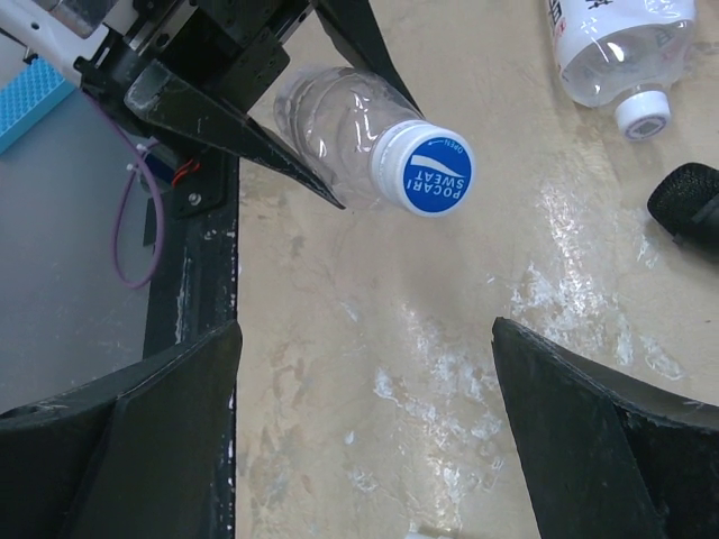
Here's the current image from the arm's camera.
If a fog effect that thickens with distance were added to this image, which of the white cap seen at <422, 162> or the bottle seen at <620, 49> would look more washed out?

the bottle

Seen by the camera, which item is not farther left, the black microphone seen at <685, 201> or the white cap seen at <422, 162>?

the black microphone

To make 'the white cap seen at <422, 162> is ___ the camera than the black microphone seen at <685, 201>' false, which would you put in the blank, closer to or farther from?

farther from

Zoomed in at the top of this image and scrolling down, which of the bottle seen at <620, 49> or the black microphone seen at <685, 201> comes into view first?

the bottle

